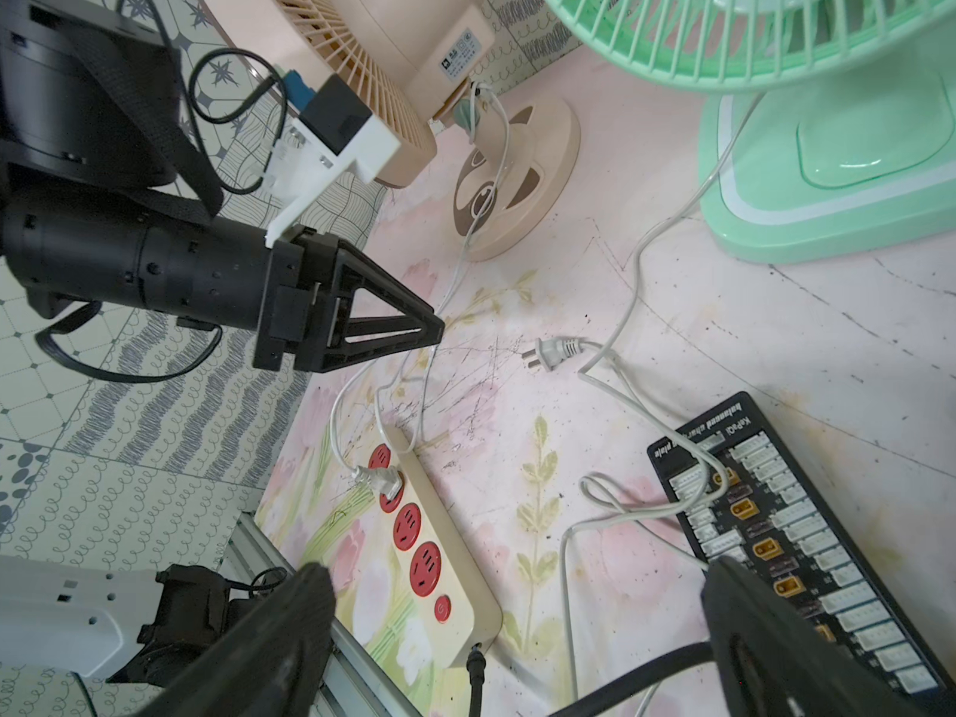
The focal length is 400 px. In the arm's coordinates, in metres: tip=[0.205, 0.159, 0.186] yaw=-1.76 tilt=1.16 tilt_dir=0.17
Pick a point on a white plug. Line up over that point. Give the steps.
White plug: pixel (379, 481)
Going straight down, the gripper lands at: (728, 609)
Gap right in the picture ≈ -0.268 m
Gap up in the picture ≈ 0.097 m
Picture right, in the arm's axes = (cos(yaw), sin(yaw)) = (cos(-1.76), sin(-1.76)) = (-0.188, -0.982)
Picture up, in the arm's axes = (-sin(yaw), cos(yaw)) = (0.982, -0.188)
Move = gap right × picture right + gap up × picture up = -0.268 × (-0.188, -0.982) + 0.097 × (0.982, -0.188) = (0.146, 0.245) m
Target = tip + move = (0.205, 0.159) + (0.146, 0.245) = (0.351, 0.404) m
Length of the move = √(0.146² + 0.245²) = 0.285 m
Lined up already (within 0.02 m)? 0.285 ≥ 0.02, so no
